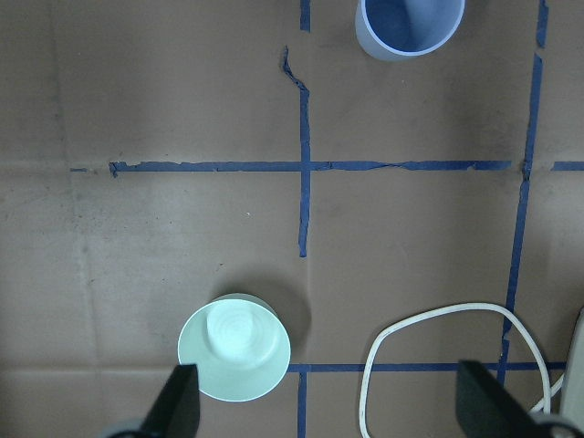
Of pixel <474, 80> and pixel <54, 403>, which has the smaller depth?

pixel <474, 80>

Based on this photo, what's the distance between pixel <95, 226> and pixel <54, 403>? (Unit: centimetres) Number only.

23.2

i need the depth for pixel <482, 162>
(Unit: centimetres) Number only.

44.7

How far is pixel <474, 80> from pixel <408, 268>? (Unit: centimetres) Number only.

20.9

Let me check the distance from pixel <302, 223> to pixel <72, 198>. (Unit: centimetres) Number only.

24.8

What's the camera's distance to pixel <302, 223>? (Unit: centimetres) Number only.

45.9

